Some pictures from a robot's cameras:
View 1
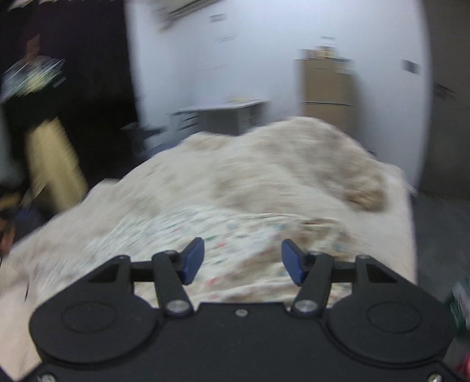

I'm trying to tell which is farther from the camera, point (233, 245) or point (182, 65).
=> Point (182, 65)
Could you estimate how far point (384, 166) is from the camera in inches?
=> 40.3 inches
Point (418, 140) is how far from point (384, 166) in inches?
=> 30.4 inches
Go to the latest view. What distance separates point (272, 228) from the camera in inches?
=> 15.7 inches
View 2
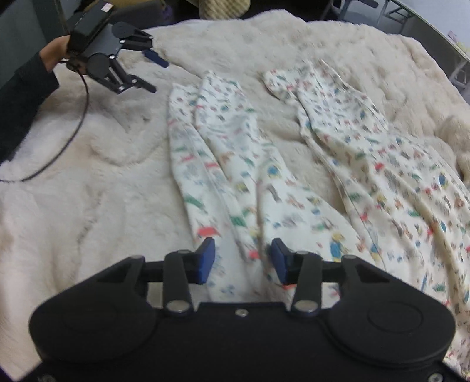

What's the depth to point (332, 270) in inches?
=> 3.3 inches
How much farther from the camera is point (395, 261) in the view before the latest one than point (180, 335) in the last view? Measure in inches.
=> 16.7 inches
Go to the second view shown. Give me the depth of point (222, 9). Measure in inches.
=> 33.9 inches
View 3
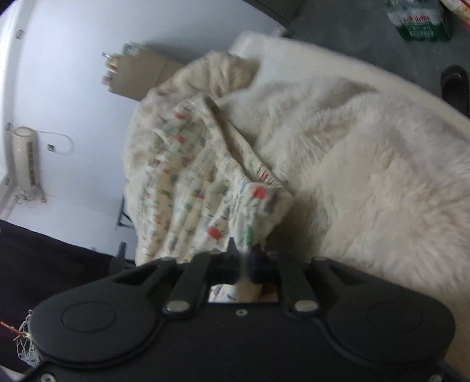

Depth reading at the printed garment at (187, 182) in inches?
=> 12.2 inches
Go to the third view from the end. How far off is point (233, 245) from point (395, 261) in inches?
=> 17.8 inches
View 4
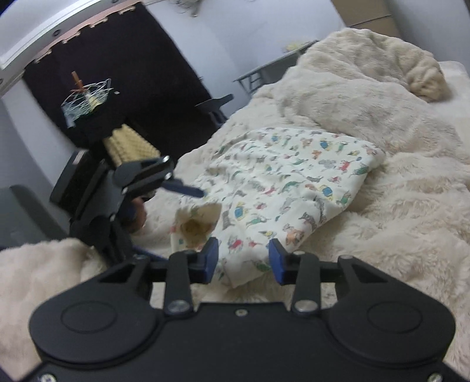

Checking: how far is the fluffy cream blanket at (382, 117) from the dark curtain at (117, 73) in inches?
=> 92.3 inches
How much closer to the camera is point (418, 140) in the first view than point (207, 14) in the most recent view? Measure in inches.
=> 31.3 inches
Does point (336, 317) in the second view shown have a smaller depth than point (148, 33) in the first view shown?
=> Yes
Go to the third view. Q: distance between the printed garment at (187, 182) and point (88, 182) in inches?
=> 97.4 inches
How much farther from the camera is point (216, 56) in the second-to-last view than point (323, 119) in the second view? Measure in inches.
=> 8.4 inches
